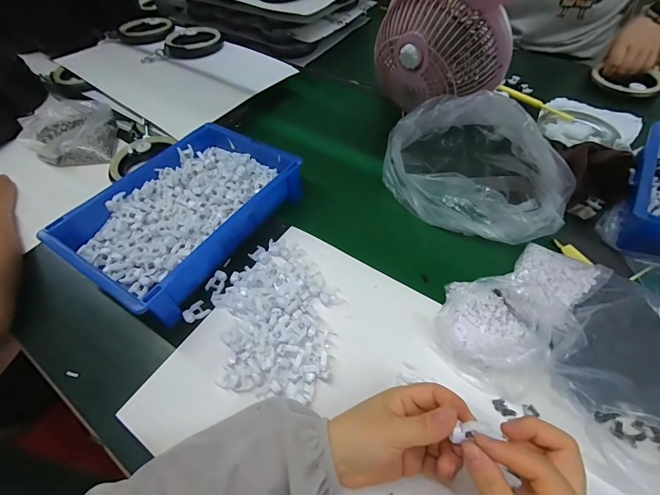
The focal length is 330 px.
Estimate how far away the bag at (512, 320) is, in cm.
37.8
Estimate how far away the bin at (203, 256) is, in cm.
47.3
